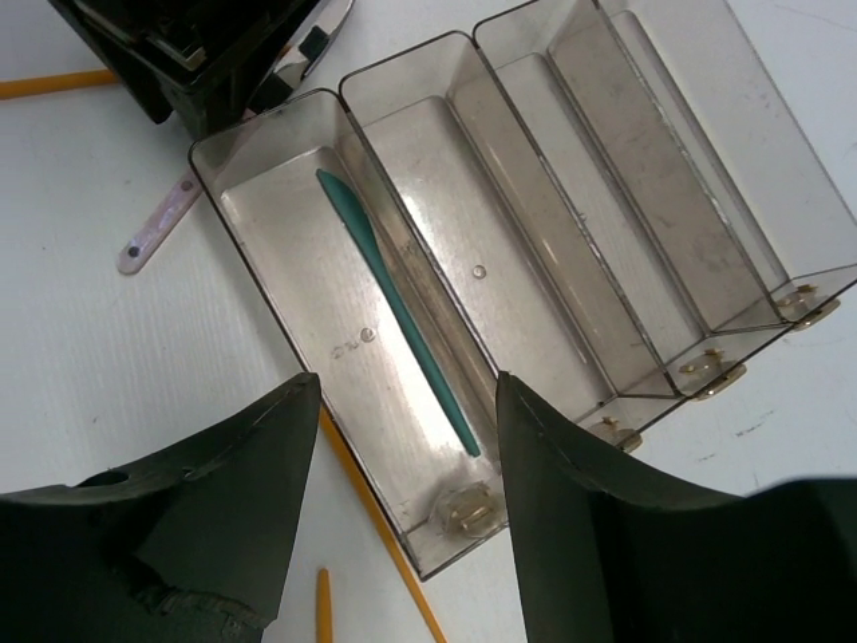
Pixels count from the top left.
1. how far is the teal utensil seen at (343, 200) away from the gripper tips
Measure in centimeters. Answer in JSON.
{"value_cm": 18.8}
